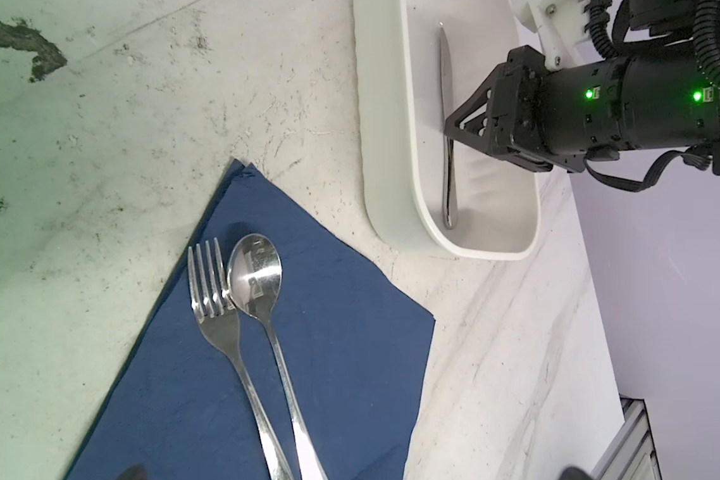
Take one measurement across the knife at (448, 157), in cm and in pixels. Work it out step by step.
Actual size ≈ 18.6 cm
Opposite edges: (445, 32), (450, 229)
Size in the image = √((450 - 445)² + (229 - 32)²) = 197 px
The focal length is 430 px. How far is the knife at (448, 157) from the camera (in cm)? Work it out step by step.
Distance from the camera = focal length × actual size / size in the image = 430 × 18.6 / 197 = 40.6 cm
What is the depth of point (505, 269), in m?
0.447
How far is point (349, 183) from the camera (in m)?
0.322
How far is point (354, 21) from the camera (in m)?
0.350
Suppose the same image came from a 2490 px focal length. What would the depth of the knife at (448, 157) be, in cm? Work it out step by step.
Distance from the camera = focal length × actual size / size in the image = 2490 × 18.6 / 197 = 235.1 cm
